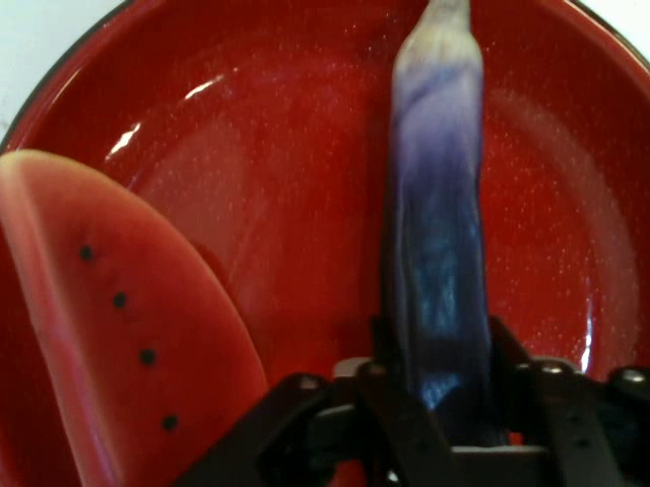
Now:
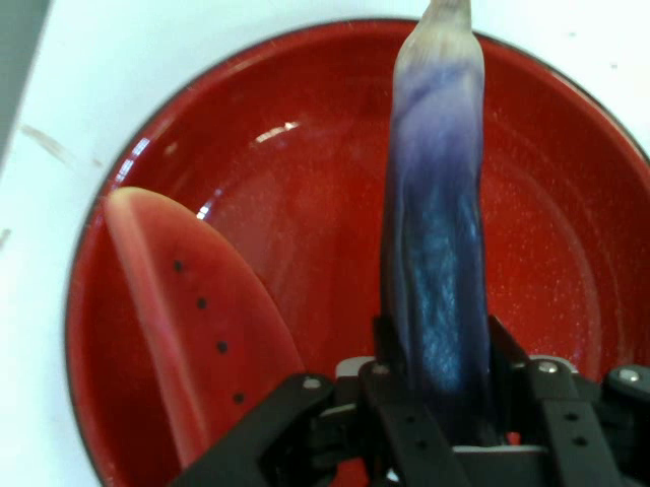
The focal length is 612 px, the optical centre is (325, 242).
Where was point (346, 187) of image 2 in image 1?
[309, 144]
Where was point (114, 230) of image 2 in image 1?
[1, 209]
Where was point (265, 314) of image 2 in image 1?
[211, 304]
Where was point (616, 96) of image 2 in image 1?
[630, 26]
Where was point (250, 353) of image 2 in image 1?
[190, 358]
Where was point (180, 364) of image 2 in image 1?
[89, 384]
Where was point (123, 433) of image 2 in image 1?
[43, 455]
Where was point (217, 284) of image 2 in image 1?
[144, 273]
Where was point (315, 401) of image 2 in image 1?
on the gripper
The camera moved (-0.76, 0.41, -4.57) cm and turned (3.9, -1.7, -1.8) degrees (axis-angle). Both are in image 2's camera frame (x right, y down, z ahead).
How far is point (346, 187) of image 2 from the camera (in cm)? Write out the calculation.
Match in image 1: (309, 144)
Lens distortion: small
With the camera's turn undone = (309, 144) rotated by (-3.9, 1.7, 1.8) degrees = (330, 186)
Disparity in x = 330 - 346 = -16 px
Pixels from centre = 330 - 325 = 5 px
Depth = (focal length · move right - pixels from centre · move ahead) / disparity = (612 · (-0.76) - 5 · (-4.57)) / (-16) = (-465.12 - (-22.85)) / (-16) = -442.27 / (-16) = 27.6 cm
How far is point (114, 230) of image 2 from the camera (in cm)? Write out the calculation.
Match in image 1: (1, 209)
Lens distortion: small
With the camera's turn undone = (1, 209) rotated by (-3.9, 1.7, 1.8) degrees = (25, 241)
Disparity in x = 25 - 114 = -89 px
Pixels from centre = 25 - 325 = -300 px
Depth = (focal length · move right - pixels from centre · move ahead) / disparity = (612 · (-0.76) - (-300) · (-4.57)) / (-89) = (-465.12 - 1371) / (-89) = -1836.12 / (-89) = 20.6 cm
